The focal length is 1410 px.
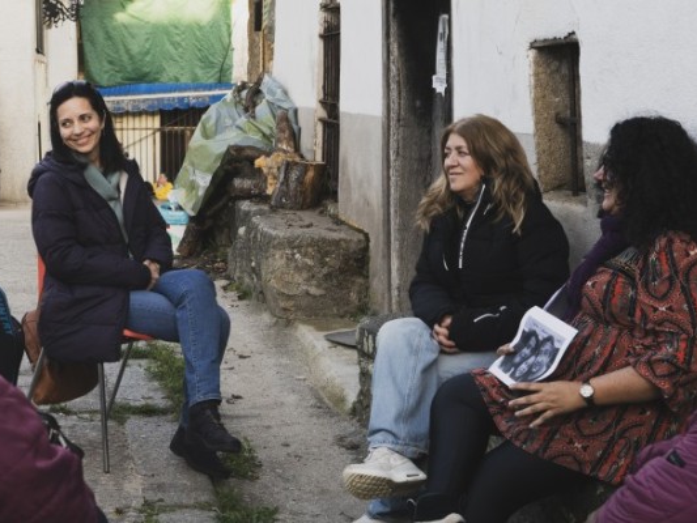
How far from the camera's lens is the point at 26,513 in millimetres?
2233

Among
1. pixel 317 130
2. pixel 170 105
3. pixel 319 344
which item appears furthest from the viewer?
pixel 170 105

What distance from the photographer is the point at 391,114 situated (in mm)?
7354

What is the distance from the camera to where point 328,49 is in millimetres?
9277

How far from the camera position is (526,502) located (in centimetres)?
378

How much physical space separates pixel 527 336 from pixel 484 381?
18cm

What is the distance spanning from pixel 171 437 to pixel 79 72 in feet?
46.9

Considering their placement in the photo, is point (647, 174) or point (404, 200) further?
point (404, 200)

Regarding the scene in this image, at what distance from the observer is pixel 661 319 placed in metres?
3.61

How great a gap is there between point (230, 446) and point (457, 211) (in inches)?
43.8

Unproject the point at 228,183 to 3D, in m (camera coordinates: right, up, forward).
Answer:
(-0.88, 0.57, 10.24)

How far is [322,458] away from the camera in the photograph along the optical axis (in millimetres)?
5314

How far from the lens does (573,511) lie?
3.90 m

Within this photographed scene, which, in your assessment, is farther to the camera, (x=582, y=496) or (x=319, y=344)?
(x=319, y=344)

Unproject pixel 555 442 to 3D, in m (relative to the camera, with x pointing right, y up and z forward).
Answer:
(0.53, -0.46, 3.67)

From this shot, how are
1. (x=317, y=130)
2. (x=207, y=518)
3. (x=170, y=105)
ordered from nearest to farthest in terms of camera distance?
1. (x=207, y=518)
2. (x=317, y=130)
3. (x=170, y=105)

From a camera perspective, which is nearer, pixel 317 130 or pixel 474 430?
pixel 474 430

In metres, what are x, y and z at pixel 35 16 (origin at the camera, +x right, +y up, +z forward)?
(-3.64, 2.86, 16.20)

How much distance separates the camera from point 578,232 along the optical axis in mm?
4756

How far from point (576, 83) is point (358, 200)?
314 cm

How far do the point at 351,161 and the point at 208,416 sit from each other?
12.0 feet

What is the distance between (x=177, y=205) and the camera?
12.2 meters

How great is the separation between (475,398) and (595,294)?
433 mm
